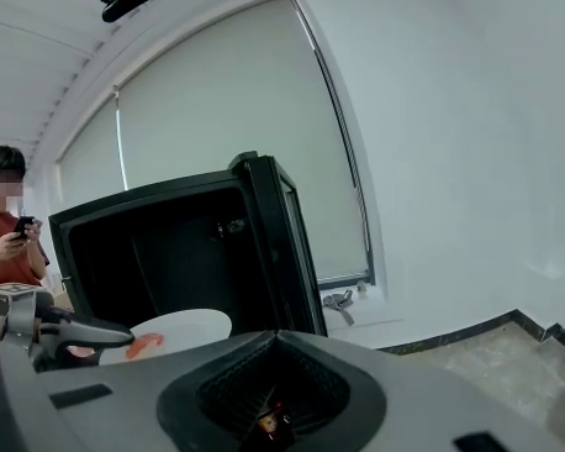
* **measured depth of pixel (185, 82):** 43.1 inches
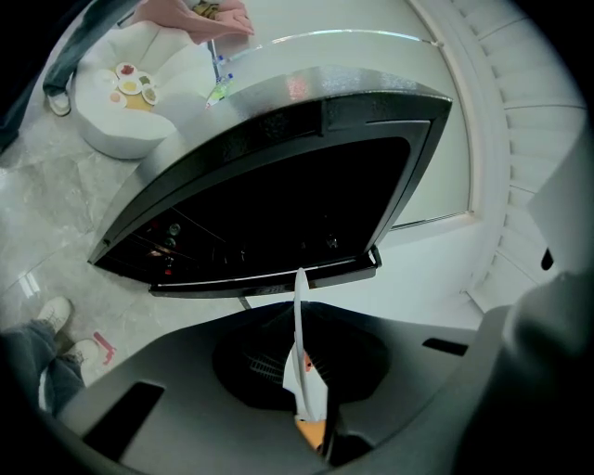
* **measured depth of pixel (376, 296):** 43.2 inches
